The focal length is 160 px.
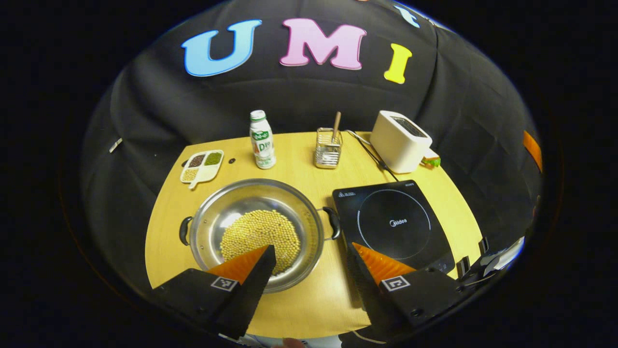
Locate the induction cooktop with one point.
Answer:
(394,224)

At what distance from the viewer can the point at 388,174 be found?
1.536 ft

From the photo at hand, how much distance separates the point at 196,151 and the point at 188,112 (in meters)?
0.203

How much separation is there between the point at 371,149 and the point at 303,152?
26.7 centimetres

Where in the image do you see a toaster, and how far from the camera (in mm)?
[400,141], 398 mm

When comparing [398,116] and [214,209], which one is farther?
[398,116]

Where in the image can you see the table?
[309, 309]

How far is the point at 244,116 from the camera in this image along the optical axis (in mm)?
587

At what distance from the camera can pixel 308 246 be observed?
0.292 metres

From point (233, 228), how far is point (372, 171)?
44.9 cm

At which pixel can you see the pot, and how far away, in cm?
[256,232], 32.4 cm

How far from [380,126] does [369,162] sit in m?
0.159

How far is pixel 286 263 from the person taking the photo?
0.896 ft

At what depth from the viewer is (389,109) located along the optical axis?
66.8 cm

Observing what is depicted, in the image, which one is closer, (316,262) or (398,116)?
(316,262)

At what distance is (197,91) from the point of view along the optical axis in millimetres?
407

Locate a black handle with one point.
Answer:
(332, 223)

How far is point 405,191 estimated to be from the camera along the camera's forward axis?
1.114ft

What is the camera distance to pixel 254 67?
42.2 centimetres

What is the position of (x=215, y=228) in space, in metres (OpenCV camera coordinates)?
(-0.222, 0.142, 0.302)

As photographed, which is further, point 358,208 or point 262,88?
point 262,88

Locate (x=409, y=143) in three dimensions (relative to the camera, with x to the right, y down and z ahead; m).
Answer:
(0.289, -0.106, 0.367)

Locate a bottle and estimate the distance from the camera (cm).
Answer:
(261, 140), 39.1 cm
